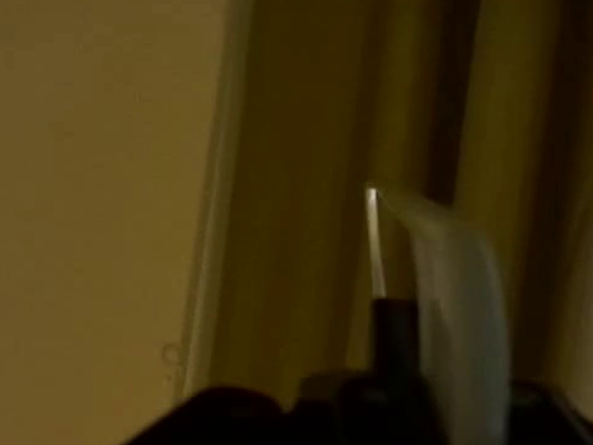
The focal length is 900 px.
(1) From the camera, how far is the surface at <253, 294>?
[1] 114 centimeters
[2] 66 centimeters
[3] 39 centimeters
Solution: [1]
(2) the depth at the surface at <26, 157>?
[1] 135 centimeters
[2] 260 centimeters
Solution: [1]
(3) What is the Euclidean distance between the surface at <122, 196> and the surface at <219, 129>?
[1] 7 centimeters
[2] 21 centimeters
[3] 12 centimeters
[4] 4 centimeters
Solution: [2]
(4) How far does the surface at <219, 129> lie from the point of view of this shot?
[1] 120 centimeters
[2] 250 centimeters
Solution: [1]
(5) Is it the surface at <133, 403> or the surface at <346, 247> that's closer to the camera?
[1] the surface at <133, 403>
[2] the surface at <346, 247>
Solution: [2]
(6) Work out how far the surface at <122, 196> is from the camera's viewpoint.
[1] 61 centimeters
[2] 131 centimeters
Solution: [2]
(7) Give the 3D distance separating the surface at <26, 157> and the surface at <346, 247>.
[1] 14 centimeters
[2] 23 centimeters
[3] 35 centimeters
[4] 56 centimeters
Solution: [4]
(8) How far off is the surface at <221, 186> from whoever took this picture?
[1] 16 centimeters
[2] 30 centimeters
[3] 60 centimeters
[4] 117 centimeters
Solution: [4]
